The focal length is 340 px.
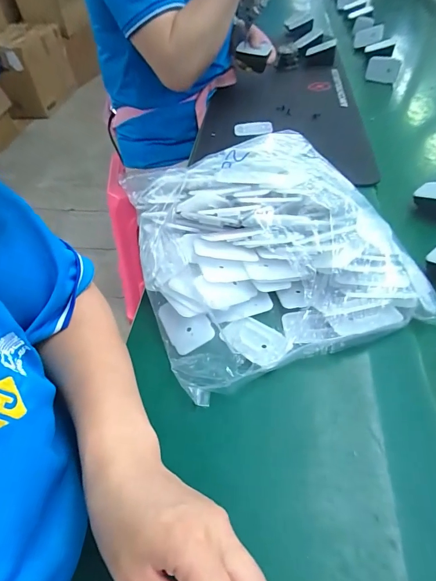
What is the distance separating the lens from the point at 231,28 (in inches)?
30.91

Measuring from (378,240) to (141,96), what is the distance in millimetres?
637

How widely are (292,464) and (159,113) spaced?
75.7cm

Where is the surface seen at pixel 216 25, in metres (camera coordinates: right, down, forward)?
(-0.003, -0.422, 0.608)

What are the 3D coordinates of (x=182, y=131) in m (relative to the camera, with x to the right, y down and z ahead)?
(-0.079, -0.346, 0.805)

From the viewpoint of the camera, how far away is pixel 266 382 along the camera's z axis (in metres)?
0.310

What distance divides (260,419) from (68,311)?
18.9 cm

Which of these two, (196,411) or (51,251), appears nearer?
(51,251)

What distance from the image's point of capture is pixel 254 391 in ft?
1.005

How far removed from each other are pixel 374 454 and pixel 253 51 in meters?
0.809

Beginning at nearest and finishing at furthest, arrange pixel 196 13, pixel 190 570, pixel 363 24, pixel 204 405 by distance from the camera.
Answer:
pixel 190 570 → pixel 204 405 → pixel 196 13 → pixel 363 24

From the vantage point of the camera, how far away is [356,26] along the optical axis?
3.481 ft

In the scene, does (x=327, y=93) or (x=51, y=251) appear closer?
(x=51, y=251)

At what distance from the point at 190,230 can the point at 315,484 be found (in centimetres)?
29.0

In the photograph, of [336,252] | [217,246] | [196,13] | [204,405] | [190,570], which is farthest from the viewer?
[196,13]

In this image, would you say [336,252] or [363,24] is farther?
[363,24]

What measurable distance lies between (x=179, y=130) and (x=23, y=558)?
2.646 ft

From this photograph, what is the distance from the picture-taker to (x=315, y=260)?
353 mm

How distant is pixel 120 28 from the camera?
2.161ft

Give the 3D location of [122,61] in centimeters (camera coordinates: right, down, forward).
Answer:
(-18.5, -44.0, 72.4)

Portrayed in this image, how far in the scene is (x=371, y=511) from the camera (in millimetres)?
234

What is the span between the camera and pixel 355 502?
24.0 centimetres

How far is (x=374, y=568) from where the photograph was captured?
0.212 meters
